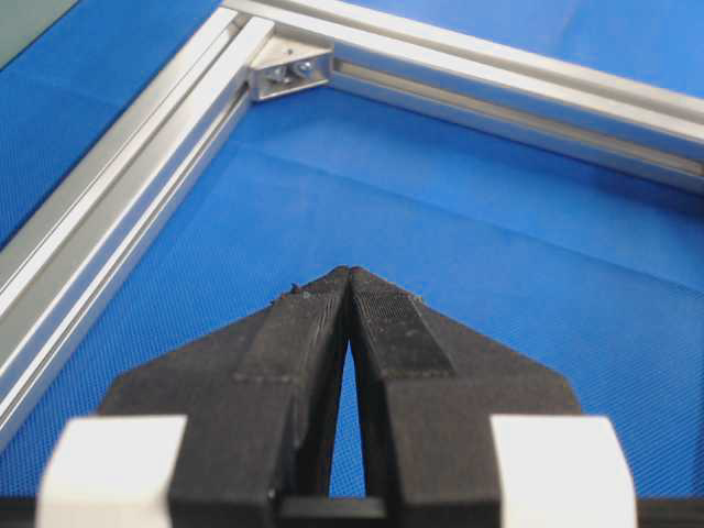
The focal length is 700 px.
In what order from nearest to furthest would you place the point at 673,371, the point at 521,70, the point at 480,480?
1. the point at 480,480
2. the point at 673,371
3. the point at 521,70

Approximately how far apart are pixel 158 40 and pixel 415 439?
0.328m

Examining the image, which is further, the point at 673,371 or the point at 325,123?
the point at 325,123

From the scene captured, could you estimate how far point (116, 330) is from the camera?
9.77 inches

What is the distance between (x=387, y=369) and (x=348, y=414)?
15.2cm

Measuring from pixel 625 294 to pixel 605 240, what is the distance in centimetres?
2.7

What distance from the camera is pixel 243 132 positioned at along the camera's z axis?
0.315 meters

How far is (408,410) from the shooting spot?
0.073 meters

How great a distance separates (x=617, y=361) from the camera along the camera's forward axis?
9.89 inches

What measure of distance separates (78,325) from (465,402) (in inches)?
7.66

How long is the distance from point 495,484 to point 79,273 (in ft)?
0.648

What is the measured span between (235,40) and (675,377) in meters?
0.231

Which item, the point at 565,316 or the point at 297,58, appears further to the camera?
the point at 297,58

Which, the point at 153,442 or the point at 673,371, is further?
the point at 673,371

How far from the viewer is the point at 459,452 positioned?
2.63 inches

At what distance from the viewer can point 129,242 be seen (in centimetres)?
25.9

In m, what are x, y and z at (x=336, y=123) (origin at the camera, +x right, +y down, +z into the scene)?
(-0.002, -0.062, 0.321)

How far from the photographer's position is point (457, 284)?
0.269 metres

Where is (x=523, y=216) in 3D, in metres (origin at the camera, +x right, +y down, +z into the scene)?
(0.076, -0.018, 0.292)

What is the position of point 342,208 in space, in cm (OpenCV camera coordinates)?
(0.1, -2.1, 28.9)

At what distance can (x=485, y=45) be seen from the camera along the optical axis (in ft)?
1.002

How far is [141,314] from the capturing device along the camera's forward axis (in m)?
0.253

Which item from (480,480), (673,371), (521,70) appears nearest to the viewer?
(480,480)
